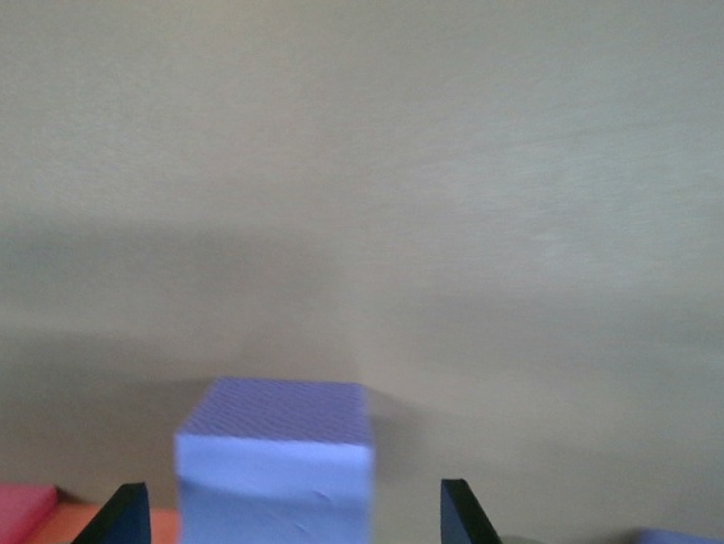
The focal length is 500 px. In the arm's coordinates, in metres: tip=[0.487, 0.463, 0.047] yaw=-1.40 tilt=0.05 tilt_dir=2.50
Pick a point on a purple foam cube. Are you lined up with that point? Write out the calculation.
Purple foam cube: at (275, 455)
Going straight down, the gripper lands at: (295, 489)
Gap right in the image ≈ -0.004 m
Gap up in the image ≈ 0.018 m
Image right, in the arm's axes = (cos(yaw), sin(yaw)) = (cos(-1.40), sin(-1.40)) = (0.170, -0.985)
Image up, in the arm's axes = (-sin(yaw), cos(yaw)) = (0.985, 0.170)
Move = gap right × image right + gap up × image up = -0.004 × (0.170, -0.985) + 0.018 × (0.985, 0.170) = (0.017, 0.007) m
Goal = tip + move = (0.487, 0.463) + (0.017, 0.007) = (0.504, 0.470) m
Distance to move = √(0.017² + 0.007²) = 0.018 m
Lined up (within 0.02 m)? 0.018 < 0.02, so yes
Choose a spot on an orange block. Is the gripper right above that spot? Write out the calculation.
Orange block: at (164, 528)
Going straight down, the gripper lands at: (295, 489)
Gap right in the image ≈ -0.061 m
Gap up in the image ≈ -0.040 m
Image right, in the arm's axes = (cos(yaw), sin(yaw)) = (cos(-1.40), sin(-1.40)) = (0.170, -0.985)
Image up, in the arm's axes = (-sin(yaw), cos(yaw)) = (0.985, 0.170)
Move = gap right × image right + gap up × image up = -0.061 × (0.170, -0.985) + (-0.040) × (0.985, 0.170) = (-0.050, 0.053) m
Goal = tip + move = (0.487, 0.463) + (-0.050, 0.053) = (0.437, 0.516) m
Distance to move = √((-0.050)² + 0.053²) = 0.073 m
Lined up (within 0.02 m)? 0.073 ≥ 0.02, so no
